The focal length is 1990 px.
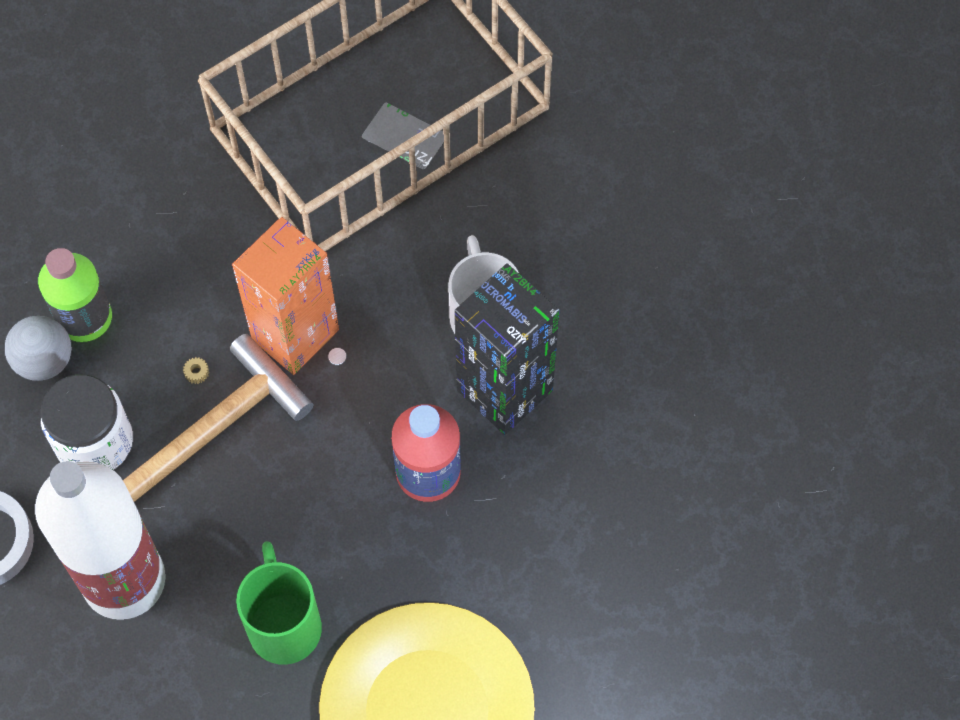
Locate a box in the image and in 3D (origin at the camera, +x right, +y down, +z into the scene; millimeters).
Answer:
[287,295], at (-195, -65, 2017)

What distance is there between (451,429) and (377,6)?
0.56m

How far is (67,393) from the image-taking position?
2069 millimetres

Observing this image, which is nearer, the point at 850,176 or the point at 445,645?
the point at 445,645

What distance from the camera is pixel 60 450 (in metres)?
2.07

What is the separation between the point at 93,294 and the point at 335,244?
0.28 m

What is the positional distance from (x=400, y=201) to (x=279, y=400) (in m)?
0.28

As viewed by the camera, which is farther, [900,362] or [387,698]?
[900,362]

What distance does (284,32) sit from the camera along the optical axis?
2.22m

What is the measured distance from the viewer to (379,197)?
7.273ft

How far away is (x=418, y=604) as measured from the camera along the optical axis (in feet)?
6.75

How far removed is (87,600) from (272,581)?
194mm

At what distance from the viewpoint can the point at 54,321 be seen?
214.8 centimetres

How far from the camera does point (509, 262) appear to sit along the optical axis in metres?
2.14

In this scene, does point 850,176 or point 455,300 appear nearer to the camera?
point 455,300

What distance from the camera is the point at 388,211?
2.26 m

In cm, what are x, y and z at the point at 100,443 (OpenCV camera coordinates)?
(-39.3, 8.6, 206.5)

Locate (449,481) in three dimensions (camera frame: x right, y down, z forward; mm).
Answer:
(-32, 127, 2090)

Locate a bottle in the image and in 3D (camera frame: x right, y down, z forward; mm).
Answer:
(426, 452), at (-54, 94, 2016)
